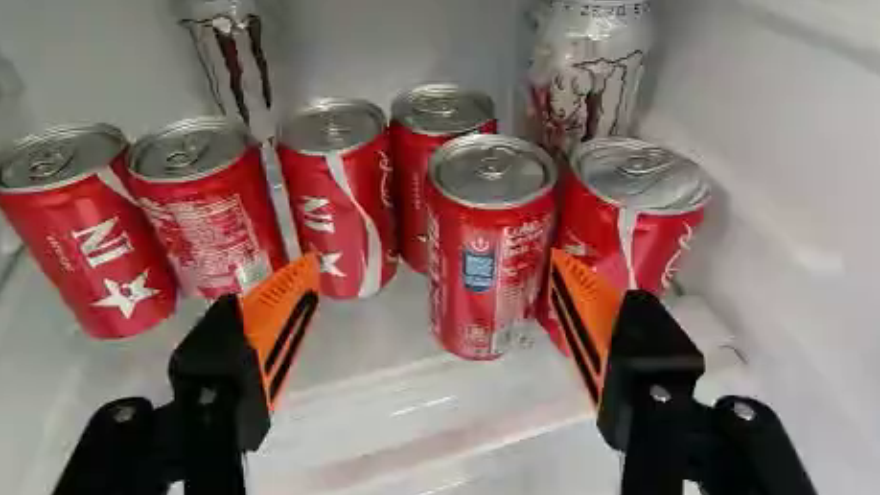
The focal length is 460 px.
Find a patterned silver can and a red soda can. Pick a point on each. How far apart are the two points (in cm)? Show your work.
Patterned silver can: at (593, 22), depth ≈ 21.1 cm
Red soda can: at (56, 183), depth ≈ 18.9 cm
Offset across the image ≈ 24.3 cm
Depth offset = 21.1 - 18.9 = 2.2 cm
Total distance = √(offset across the image² + depth offset²) = √(24.3² + 2.2²) = 24.4 cm
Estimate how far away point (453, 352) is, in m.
0.231
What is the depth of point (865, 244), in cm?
16.9
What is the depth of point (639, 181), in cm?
18.7
